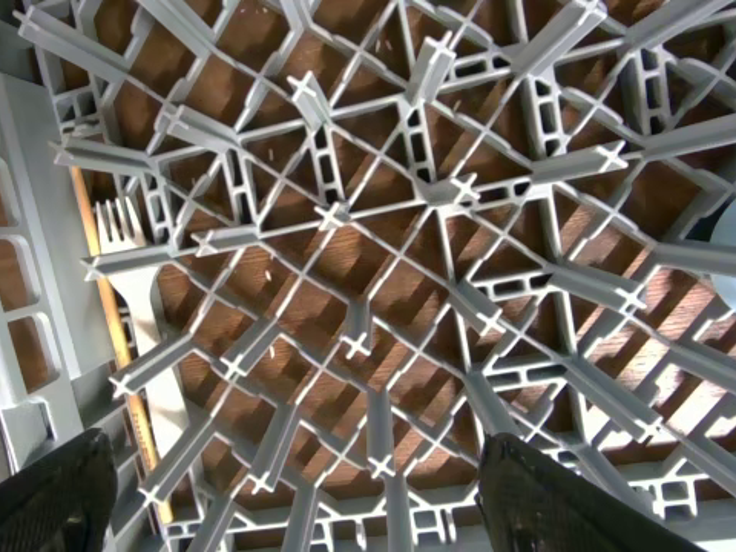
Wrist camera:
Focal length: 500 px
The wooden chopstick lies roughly 23.7 centimetres from the fingertips.
